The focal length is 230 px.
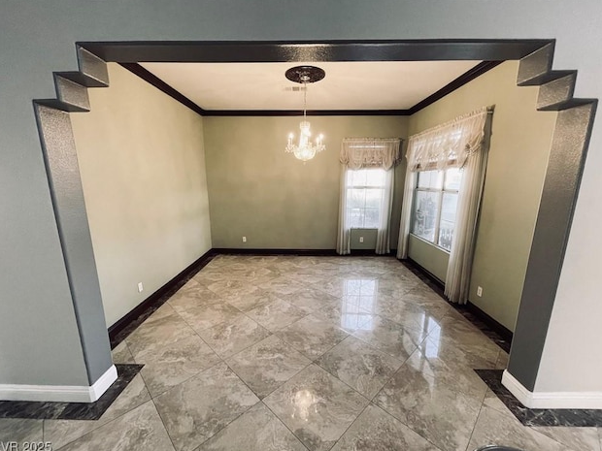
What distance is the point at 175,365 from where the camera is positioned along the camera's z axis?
1958 millimetres

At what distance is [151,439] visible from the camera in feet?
4.51

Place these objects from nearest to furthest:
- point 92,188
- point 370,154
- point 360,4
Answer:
point 360,4 → point 92,188 → point 370,154

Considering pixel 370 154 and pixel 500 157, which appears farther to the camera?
pixel 370 154

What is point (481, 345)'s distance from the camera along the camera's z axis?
2198mm

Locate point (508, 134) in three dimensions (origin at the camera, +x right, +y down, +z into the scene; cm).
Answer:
(206, -90, 229)

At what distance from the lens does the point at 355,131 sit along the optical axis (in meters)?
4.41

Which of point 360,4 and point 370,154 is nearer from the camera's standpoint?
point 360,4

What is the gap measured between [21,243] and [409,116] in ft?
17.0

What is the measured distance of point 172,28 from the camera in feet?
3.97

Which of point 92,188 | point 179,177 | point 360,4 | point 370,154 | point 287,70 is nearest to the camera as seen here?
point 360,4

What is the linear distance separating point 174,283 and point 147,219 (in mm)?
1134

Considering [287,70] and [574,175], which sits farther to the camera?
[287,70]

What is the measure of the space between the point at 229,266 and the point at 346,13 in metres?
3.95

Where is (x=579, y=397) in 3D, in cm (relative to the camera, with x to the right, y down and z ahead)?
(192, 119, 158)

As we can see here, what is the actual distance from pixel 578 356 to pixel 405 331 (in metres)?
1.19

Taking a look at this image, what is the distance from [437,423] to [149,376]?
213 centimetres

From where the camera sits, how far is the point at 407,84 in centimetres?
309

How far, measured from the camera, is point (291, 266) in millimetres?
4296

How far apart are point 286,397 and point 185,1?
248cm

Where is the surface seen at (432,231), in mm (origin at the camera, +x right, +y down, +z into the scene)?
(2140, 98, 3738)

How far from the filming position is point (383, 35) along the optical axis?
3.93ft

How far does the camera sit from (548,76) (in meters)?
1.28
